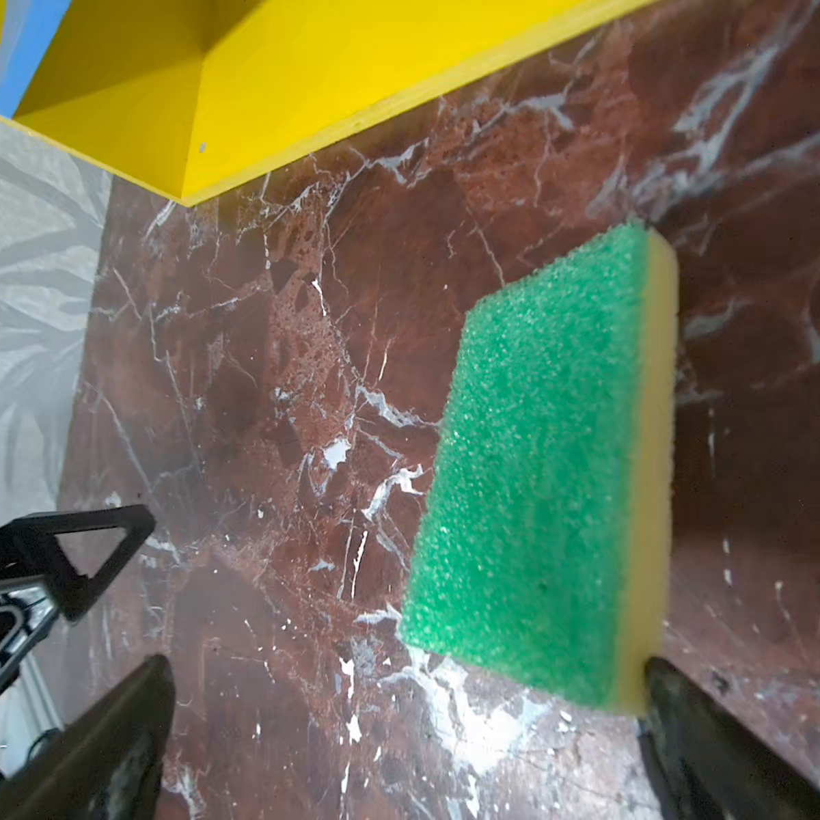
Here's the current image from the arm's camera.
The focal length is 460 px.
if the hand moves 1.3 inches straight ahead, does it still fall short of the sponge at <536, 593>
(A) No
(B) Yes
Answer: A
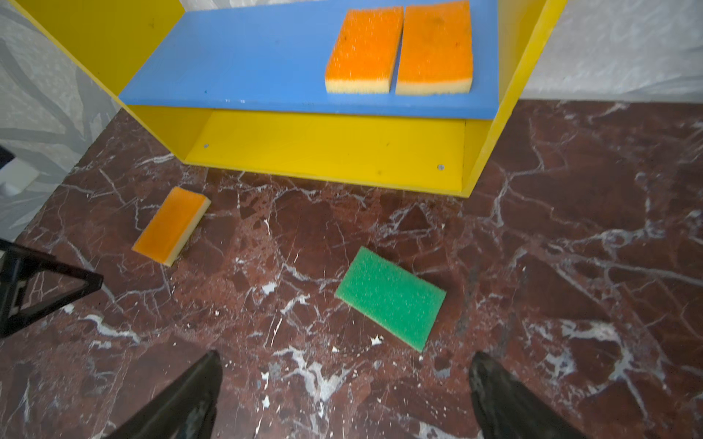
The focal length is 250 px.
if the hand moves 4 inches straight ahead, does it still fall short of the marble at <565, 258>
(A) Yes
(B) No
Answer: A
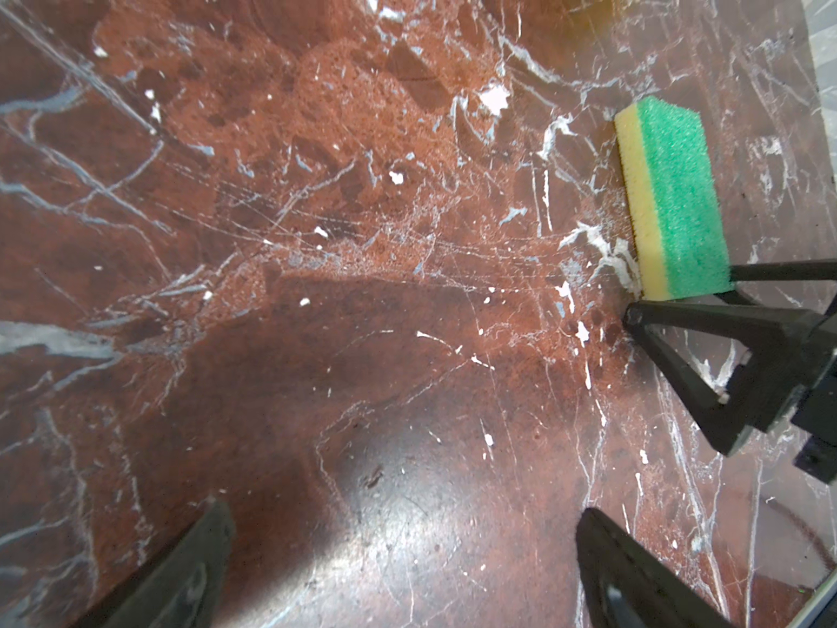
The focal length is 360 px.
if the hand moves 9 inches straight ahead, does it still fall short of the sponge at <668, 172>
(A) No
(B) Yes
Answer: A
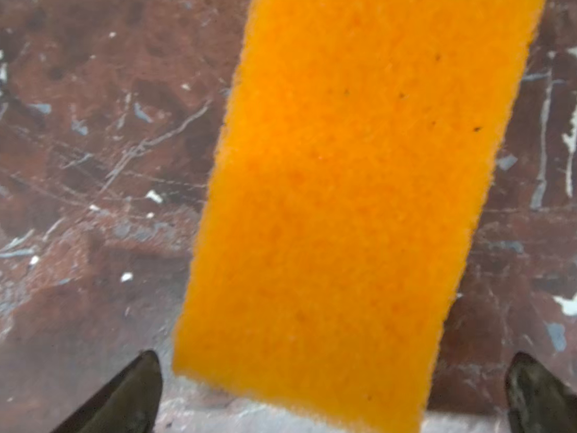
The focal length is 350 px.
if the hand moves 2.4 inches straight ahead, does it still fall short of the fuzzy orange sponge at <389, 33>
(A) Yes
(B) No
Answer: B
